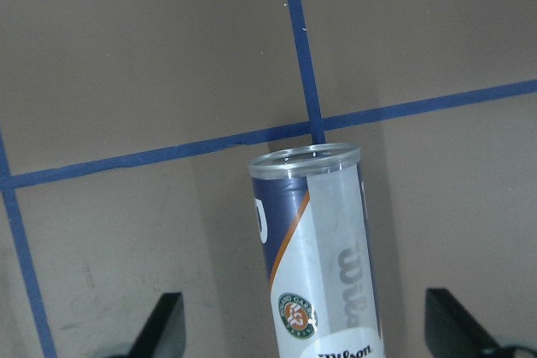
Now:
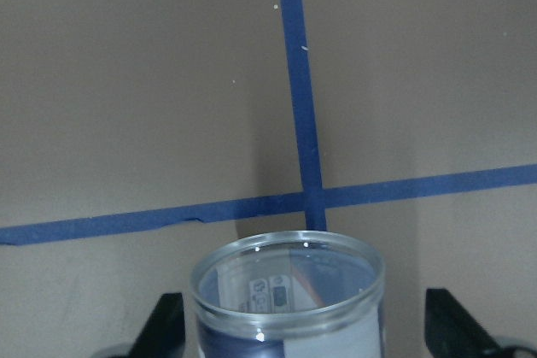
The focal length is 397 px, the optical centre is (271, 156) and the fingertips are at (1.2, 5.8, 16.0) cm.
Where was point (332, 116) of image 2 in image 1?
[324, 71]
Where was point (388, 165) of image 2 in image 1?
[362, 100]
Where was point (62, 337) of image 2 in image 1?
[161, 226]
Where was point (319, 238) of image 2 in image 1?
[322, 148]
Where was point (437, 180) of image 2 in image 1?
[394, 108]
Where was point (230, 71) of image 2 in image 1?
[259, 46]
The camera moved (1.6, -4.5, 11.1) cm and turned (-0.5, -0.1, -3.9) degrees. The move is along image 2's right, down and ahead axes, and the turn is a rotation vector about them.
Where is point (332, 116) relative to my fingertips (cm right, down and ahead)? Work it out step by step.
In image 1: (324, 71)
Lens distortion: small
With the camera's turn undone = (324, 71) rotated by (0.5, 0.1, 3.9) degrees = (331, 71)
Parallax in y = 71 − 116 = -45 px
Pixels from centre = 71 − 156 = -85 px
Depth = (focal length × move down − pixels from centre × move ahead) ÷ parallax = (397 × (-4.5) − (-85) × 11.1) ÷ (-45) = (-1786.5 − (-943.5)) ÷ (-45) = -843 ÷ (-45) = 18.7 cm
Right of the camera = (x − centre x) × depth ÷ focal length = (332 − 271) × 18.7 ÷ 397 = 2.9 cm
Down from the camera = (y − centre y) × depth ÷ focal length = (116 − 156) × 18.7 ÷ 397 = -1.9 cm
Offset = (right, down, depth) − fingertips = (2.9, -1.9, 18.7) − (1.2, 5.8, 16.0) = (1.7, -7.7, 2.7) cm
Would the fingertips close on that exact spot? no
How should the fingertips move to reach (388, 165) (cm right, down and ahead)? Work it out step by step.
In image 1: (362, 100)
Lens distortion: small
With the camera's turn undone = (362, 100) rotated by (0.5, 0.1, 3.9) degrees = (367, 103)
Parallax in y = 103 − 165 = -62 px
Pixels from centre = 103 − 156 = -53 px
Depth = (focal length × move down − pixels from centre × move ahead) ÷ parallax = (397 × (-4.5) − (-53) × 11.1) ÷ (-62) = (-1786.5 − (-588.3)) ÷ (-62) = -1198.2 ÷ (-62) = 19.3 cm
Right of the camera = (x − centre x) × depth ÷ focal length = (388 − 271) × 19.3 ÷ 397 = 5.7 cm
Down from the camera = (y − centre y) × depth ÷ focal length = (165 − 156) × 19.3 ÷ 397 = 0.4 cm
Offset = (right, down, depth) − fingertips = (5.7, 0.4, 19.3) − (1.2, 5.8, 16.0) = (4.5, -5.4, 3.3) cm
Would the fingertips close on that exact spot? no
